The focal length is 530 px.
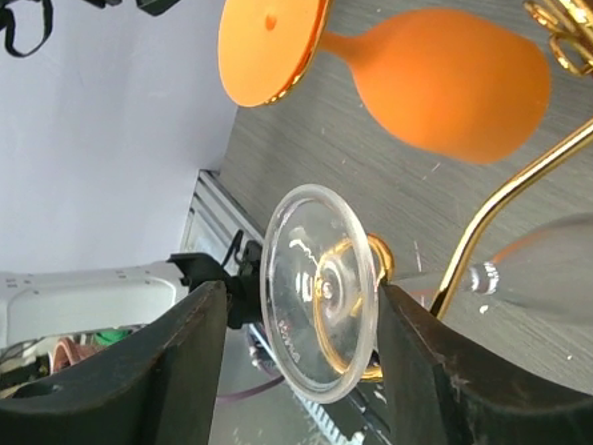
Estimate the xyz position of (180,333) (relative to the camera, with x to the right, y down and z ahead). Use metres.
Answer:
(-0.022, 0.021, 0.101)

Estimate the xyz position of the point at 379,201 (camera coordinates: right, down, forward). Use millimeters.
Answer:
(88, -22, 554)

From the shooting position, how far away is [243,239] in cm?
76.7

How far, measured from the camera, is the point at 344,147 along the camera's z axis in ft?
1.98

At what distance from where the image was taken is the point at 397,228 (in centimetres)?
53.1

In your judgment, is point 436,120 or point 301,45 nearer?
point 301,45

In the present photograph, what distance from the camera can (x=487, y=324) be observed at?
44.1 centimetres

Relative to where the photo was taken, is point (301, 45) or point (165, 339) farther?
point (301, 45)

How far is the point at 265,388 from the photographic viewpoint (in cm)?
71.4

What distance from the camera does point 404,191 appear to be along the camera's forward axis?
0.53 m

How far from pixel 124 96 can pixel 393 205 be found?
469 mm

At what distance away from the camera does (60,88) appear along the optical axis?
2.423 ft

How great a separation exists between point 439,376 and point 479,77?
8.50 inches

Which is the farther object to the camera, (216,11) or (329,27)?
(216,11)

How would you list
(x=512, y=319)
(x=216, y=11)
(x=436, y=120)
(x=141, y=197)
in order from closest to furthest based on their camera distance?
(x=436, y=120) < (x=512, y=319) < (x=216, y=11) < (x=141, y=197)

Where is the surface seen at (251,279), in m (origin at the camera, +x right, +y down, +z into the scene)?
(-0.056, 0.070, 0.651)

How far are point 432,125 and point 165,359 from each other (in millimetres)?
216

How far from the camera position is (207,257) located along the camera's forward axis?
63.9 centimetres

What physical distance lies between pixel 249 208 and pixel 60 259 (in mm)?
345

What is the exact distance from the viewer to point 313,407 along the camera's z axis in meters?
0.63

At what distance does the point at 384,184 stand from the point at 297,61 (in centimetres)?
35.5

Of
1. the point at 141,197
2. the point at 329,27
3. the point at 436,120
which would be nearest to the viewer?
the point at 436,120

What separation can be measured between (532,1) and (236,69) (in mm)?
300
